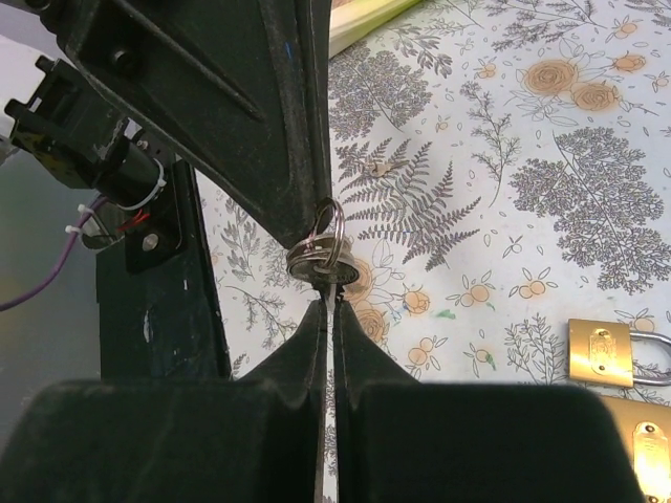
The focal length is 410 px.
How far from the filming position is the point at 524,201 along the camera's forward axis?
0.299 m

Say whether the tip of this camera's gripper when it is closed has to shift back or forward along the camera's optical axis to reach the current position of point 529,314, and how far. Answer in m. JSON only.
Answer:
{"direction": "forward", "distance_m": 0.116}

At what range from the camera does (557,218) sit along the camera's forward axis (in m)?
0.286

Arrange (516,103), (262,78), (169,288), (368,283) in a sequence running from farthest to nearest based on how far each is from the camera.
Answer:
(169,288) → (516,103) → (368,283) → (262,78)

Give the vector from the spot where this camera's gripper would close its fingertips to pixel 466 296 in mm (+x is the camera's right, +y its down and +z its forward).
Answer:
(92, 9, 136)

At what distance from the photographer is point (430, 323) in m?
0.286

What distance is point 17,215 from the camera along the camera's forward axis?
552 millimetres

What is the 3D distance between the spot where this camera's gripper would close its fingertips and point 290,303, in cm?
18.8

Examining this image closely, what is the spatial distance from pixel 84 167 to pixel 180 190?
97 millimetres

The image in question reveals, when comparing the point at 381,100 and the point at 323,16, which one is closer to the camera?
the point at 323,16

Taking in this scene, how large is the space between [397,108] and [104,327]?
35.0 centimetres

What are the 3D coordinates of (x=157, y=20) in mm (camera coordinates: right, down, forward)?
(-47, -62, 108)

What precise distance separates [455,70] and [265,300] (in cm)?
26.9

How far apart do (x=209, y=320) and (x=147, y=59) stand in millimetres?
273

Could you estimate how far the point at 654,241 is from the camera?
25.7cm

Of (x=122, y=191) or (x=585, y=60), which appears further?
(x=122, y=191)

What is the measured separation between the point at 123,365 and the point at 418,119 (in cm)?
34.5

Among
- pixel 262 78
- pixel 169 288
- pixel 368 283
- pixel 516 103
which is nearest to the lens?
pixel 262 78

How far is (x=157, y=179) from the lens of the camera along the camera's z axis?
17.09 inches

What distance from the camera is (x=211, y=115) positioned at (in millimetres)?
115

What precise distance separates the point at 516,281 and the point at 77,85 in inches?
15.03

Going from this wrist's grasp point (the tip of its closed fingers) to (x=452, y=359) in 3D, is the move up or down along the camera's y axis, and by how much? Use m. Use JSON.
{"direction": "down", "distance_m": 0.049}

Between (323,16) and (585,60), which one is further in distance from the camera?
(585,60)

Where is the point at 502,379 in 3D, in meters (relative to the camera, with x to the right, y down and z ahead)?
(0.104, 0.077, 0.255)

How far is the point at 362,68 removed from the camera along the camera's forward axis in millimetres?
424

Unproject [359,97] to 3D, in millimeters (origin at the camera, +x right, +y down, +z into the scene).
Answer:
(23, -156, 406)

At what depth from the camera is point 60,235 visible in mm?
494
